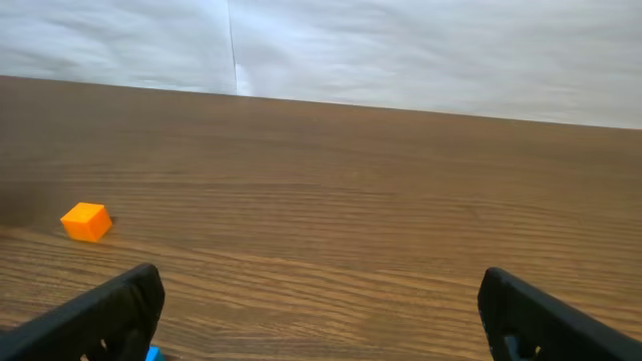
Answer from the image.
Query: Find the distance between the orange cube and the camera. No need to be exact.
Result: Approximately 31 cm
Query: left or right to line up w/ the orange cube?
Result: Left
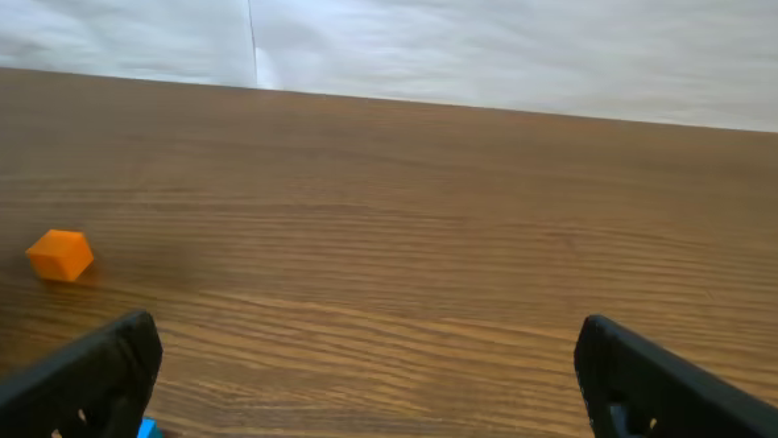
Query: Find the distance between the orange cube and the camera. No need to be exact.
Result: Approximately 31 cm
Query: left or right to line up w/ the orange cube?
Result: Left
